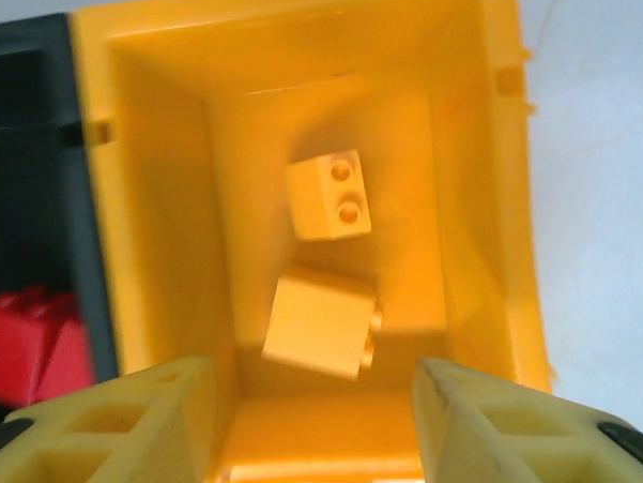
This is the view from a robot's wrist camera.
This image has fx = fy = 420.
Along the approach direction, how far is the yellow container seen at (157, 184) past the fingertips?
Close to 6 cm.
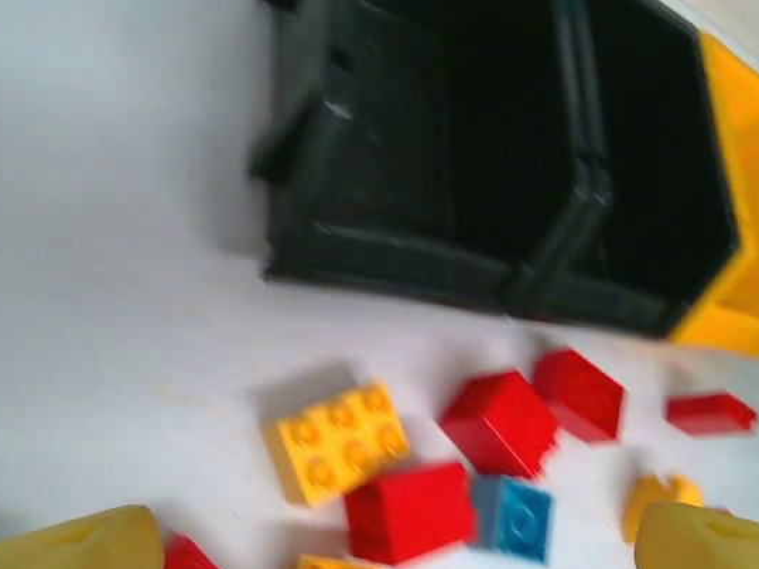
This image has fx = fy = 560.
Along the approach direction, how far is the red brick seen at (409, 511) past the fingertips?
Close to 8 cm.
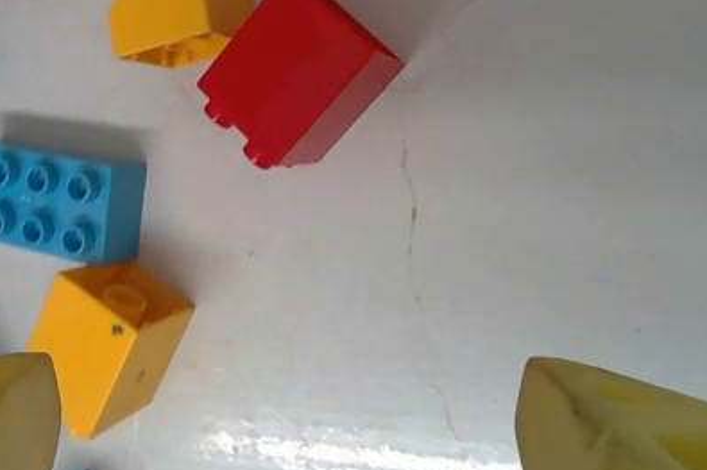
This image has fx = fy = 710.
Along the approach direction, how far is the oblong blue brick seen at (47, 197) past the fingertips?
Close to 12 cm.
